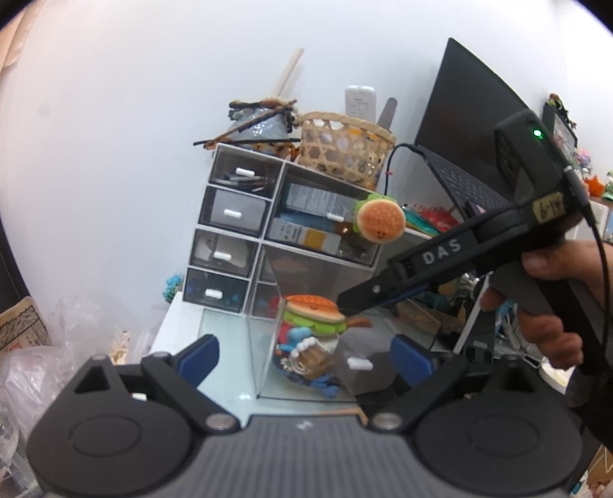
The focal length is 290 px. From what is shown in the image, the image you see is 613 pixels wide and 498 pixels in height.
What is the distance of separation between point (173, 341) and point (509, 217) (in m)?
0.274

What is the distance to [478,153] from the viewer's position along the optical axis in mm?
435

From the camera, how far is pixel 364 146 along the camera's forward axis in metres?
0.285

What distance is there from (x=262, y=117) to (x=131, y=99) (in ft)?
0.872

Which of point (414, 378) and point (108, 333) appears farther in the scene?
point (108, 333)

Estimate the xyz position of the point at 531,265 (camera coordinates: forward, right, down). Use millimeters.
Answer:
(139, 145, -3)

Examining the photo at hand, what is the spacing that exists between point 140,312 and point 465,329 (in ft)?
1.653

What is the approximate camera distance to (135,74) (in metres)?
0.327

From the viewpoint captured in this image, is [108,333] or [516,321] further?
[516,321]

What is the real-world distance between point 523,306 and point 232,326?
279 millimetres

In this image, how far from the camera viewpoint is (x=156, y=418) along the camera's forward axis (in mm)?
54

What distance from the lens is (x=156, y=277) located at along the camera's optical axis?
43.3cm

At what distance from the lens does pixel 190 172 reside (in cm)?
40.3

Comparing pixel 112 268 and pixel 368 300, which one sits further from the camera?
pixel 112 268

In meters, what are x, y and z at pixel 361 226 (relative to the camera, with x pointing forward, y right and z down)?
(0.304, 0.062, -0.048)

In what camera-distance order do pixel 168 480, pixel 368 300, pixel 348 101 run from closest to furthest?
pixel 168 480 → pixel 368 300 → pixel 348 101

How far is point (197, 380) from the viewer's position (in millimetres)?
110

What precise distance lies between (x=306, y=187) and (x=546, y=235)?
249 mm

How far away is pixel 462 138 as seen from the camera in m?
0.418

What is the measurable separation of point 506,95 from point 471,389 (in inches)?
24.71

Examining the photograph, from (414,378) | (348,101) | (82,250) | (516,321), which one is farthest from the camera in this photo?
(516,321)

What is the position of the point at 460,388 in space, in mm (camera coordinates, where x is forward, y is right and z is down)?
(79, 52, 40)

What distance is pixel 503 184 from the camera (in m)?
0.476
